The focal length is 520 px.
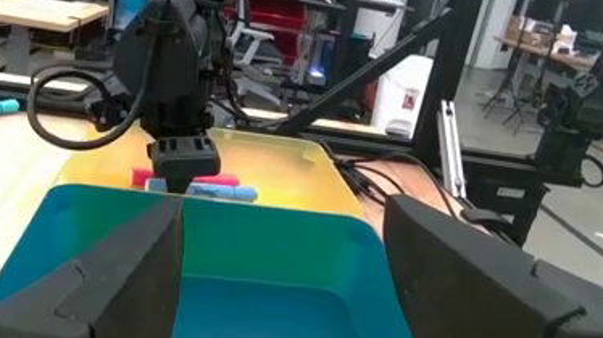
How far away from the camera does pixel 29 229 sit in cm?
32.4

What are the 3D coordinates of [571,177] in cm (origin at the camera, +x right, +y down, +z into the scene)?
(43.7, 1.2, 90.8)

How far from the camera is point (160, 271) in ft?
0.270

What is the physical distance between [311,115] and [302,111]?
16 millimetres

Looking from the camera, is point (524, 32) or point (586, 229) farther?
point (524, 32)

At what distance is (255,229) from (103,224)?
119 mm

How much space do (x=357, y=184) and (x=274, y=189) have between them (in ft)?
0.375

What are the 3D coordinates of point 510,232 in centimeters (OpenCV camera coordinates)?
(27.7, 8.4, 74.3)

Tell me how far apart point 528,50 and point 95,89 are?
190.09 inches

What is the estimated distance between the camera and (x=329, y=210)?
51.3 centimetres

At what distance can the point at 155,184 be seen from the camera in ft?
1.708

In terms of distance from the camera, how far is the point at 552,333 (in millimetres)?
64

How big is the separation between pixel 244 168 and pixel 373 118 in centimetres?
359.4

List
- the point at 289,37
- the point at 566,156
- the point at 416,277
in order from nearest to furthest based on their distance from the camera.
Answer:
the point at 416,277
the point at 566,156
the point at 289,37

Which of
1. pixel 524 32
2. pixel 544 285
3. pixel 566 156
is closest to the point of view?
pixel 544 285

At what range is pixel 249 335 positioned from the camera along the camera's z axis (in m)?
0.380

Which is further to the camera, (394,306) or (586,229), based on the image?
(586,229)

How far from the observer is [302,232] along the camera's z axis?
0.432 m

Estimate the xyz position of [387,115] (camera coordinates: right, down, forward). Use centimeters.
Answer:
(64.3, -41.8, 407.1)

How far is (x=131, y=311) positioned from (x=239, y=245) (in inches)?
14.16

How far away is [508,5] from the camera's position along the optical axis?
192.32 inches

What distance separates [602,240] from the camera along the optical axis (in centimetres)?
307.6
